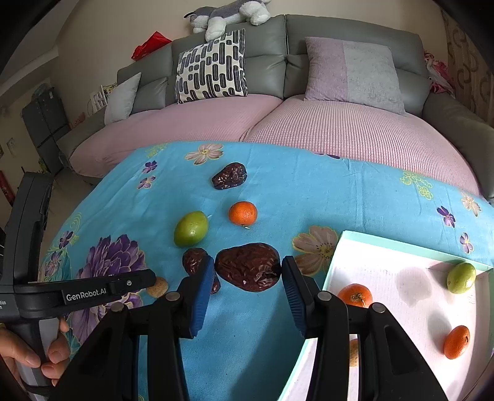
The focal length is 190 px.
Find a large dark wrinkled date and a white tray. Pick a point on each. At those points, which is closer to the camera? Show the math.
Large dark wrinkled date: pixel (248, 271), depth ≈ 11.5 cm
White tray: pixel (386, 244), depth ≈ 16.1 cm
Depths: 11.5 < 16.1
Closer to the camera: large dark wrinkled date
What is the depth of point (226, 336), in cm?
15.3
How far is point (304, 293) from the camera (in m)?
0.08
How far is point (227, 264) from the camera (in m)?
0.12
